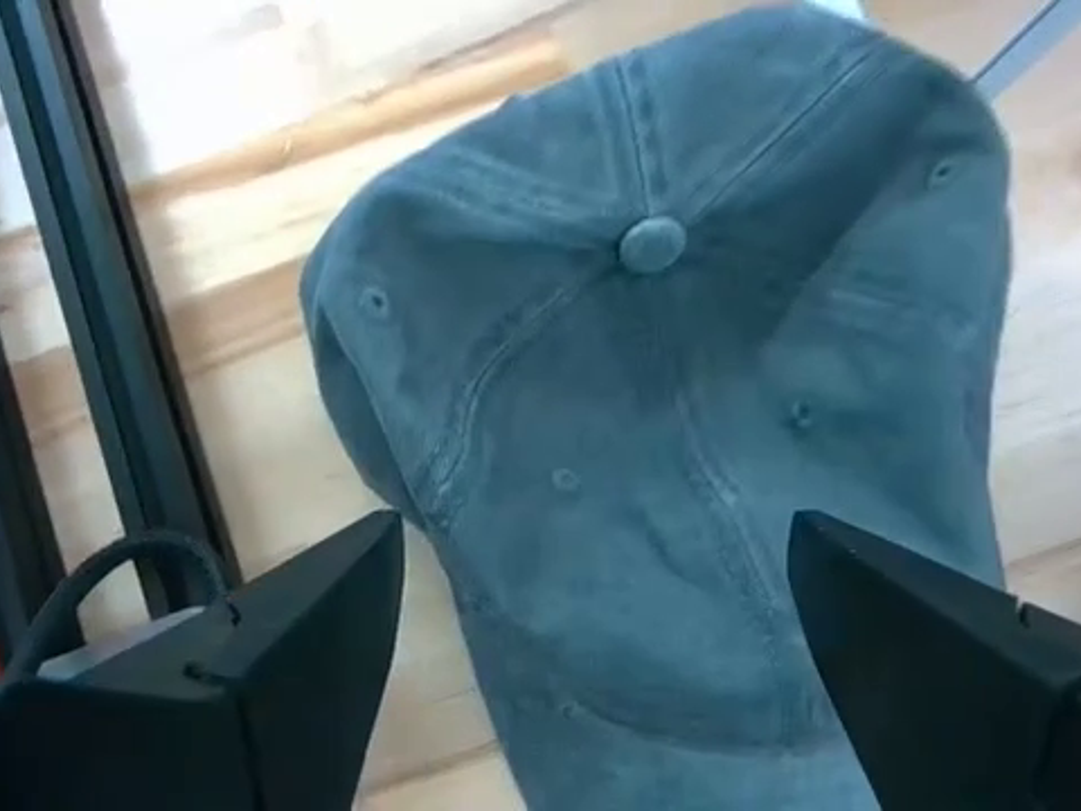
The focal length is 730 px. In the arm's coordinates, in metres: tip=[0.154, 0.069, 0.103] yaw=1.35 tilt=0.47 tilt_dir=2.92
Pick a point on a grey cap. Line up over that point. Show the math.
Grey cap: pixel (654, 293)
Going straight down, the gripper lands at: (578, 525)
Offset right in the image ~ 0.021 m
Offset up in the image ~ 0.059 m
Image right, in the arm's axes = (cos(yaw), sin(yaw)) = (cos(1.35), sin(1.35)) = (0.219, 0.976)
Image up, in the arm's axes = (-sin(yaw), cos(yaw)) = (-0.976, 0.219)
Move = offset right * image right + offset up * image up = 0.021 * (0.219, 0.976) + 0.059 * (-0.976, 0.219) = (-0.053, 0.033) m
Goal = tip + move = (0.154, 0.069) + (-0.053, 0.033) = (0.101, 0.102) m
Length of the move = sqrt((-0.053)**2 + 0.033**2) = 0.062 m
Lined up before moving (within 0.02 m)? 0.062 >= 0.02, so no
